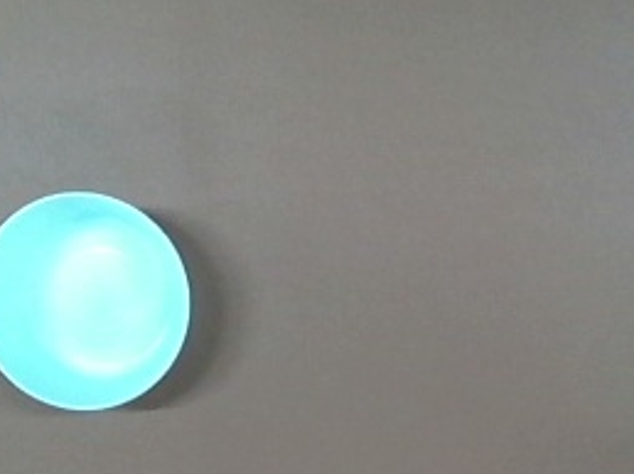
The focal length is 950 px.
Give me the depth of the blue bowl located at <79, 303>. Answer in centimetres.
approx. 56.1 centimetres

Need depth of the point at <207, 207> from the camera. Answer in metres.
approx. 0.563 metres

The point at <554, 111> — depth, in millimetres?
approx. 557 millimetres

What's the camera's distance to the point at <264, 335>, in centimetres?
approx. 56.0 centimetres

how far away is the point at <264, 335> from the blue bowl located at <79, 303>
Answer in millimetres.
approx. 110 millimetres

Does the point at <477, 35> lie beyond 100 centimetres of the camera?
no

